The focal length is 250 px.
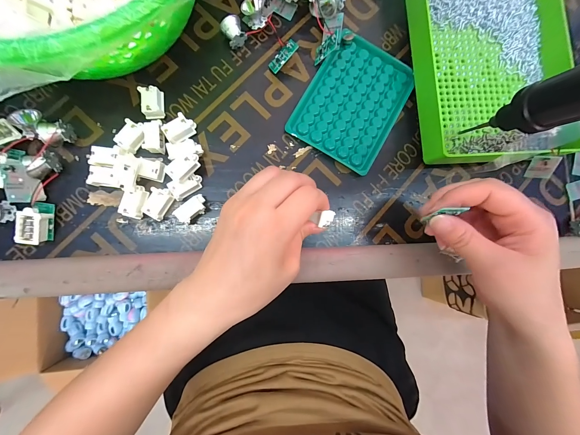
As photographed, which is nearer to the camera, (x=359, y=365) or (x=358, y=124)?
(x=358, y=124)

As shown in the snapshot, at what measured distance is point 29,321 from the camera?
690 mm

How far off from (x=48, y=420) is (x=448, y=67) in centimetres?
48.5

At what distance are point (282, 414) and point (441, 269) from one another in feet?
0.681

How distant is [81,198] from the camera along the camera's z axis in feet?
0.754

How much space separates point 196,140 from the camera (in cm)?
24.5

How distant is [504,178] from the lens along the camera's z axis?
10.78 inches

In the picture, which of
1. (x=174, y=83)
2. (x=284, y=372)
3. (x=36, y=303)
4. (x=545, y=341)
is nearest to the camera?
(x=545, y=341)

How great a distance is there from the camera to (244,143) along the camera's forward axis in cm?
25.0

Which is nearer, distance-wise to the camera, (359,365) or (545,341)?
(545,341)

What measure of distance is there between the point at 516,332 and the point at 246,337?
0.860 feet

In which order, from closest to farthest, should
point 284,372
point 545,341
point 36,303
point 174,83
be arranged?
1. point 545,341
2. point 174,83
3. point 284,372
4. point 36,303

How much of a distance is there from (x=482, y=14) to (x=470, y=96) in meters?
0.088

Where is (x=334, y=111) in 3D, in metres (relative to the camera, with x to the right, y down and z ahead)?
(0.046, -0.109, 0.258)

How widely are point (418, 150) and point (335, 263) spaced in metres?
0.148

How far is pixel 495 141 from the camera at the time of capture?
25.5cm

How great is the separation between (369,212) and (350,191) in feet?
0.097

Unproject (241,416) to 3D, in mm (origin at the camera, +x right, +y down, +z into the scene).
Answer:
(-47, 194, 245)

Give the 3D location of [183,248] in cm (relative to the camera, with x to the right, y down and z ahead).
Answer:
(-10.0, 2.9, 23.6)

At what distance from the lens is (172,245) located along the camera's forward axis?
23.4 centimetres

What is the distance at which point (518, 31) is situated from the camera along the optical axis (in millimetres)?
265

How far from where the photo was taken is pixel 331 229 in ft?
0.828
